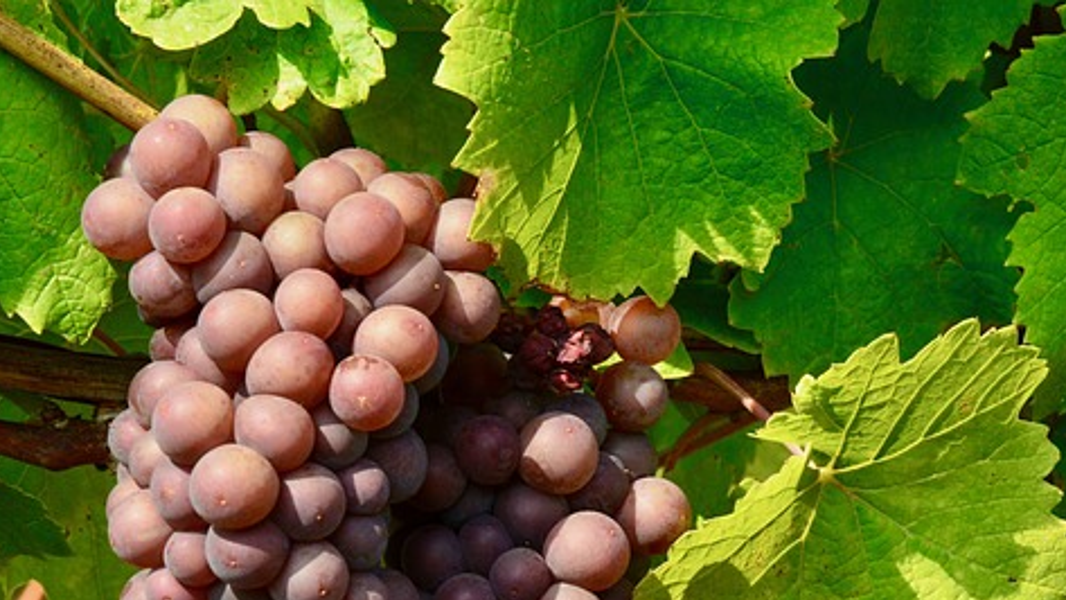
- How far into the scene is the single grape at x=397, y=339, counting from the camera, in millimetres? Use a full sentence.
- From where the picture was taken, the single grape at x=397, y=339 is about 490 mm away.
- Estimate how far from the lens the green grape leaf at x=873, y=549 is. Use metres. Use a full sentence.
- Relative to the camera, the green grape leaf at x=873, y=549 sits at a depth of 0.547 m.
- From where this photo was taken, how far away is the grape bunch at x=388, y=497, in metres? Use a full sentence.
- The range from the camera to the grape bunch at x=388, y=497 is 0.499 m.
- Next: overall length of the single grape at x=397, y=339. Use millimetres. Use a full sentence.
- Judging from the image, the single grape at x=397, y=339 is about 15 mm long.
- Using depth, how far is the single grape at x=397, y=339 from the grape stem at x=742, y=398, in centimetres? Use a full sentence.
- The distance of the single grape at x=397, y=339 from the grape stem at x=742, y=398 is about 10.5 cm.
